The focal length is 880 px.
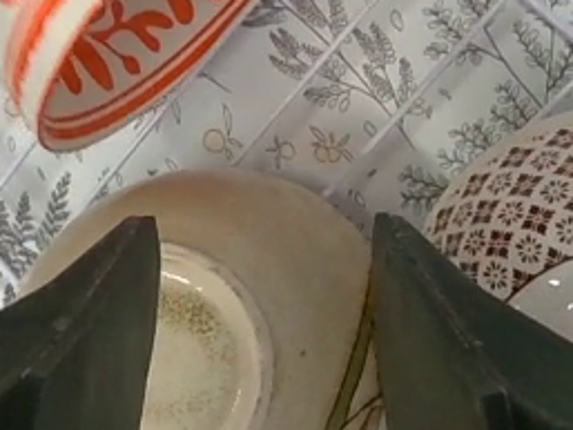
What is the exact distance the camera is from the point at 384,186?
29.1 cm

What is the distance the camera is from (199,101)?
31.3cm

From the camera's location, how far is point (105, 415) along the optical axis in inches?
4.20

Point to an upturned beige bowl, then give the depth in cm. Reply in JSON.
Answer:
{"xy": [226, 359], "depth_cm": 21.0}

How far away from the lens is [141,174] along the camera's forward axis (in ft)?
1.058

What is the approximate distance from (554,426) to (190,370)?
155mm

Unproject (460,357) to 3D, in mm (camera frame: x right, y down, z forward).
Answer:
(17, 14, 89)

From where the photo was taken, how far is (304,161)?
0.300m

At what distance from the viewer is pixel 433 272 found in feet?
0.380

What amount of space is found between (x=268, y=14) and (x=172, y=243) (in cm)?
11.8

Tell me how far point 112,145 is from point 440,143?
123 mm

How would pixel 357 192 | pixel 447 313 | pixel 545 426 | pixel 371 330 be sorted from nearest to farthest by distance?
1. pixel 545 426
2. pixel 447 313
3. pixel 371 330
4. pixel 357 192

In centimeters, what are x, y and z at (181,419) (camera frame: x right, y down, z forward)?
(-2.5, 4.7, 21.0)

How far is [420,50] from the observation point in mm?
284

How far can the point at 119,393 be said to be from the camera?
0.118 m

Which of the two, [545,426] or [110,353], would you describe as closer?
[545,426]

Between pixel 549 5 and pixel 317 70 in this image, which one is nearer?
pixel 549 5

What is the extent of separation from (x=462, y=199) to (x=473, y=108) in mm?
61
